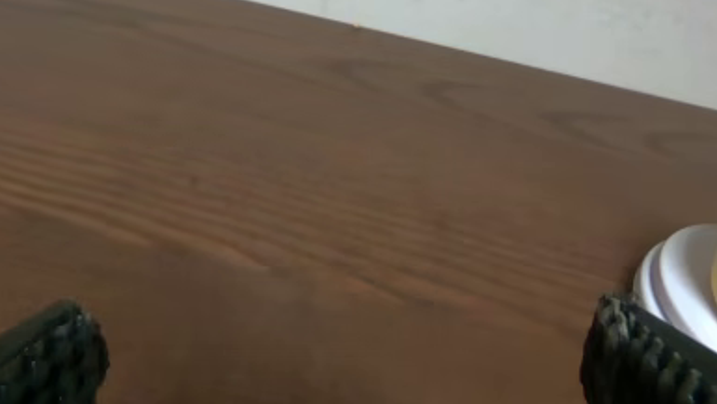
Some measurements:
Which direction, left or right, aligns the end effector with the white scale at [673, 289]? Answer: right
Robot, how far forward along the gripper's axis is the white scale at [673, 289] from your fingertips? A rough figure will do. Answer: about 18 centimetres
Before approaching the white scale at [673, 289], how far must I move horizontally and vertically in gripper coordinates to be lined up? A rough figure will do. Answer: right by 17 centimetres and down by 15 centimetres
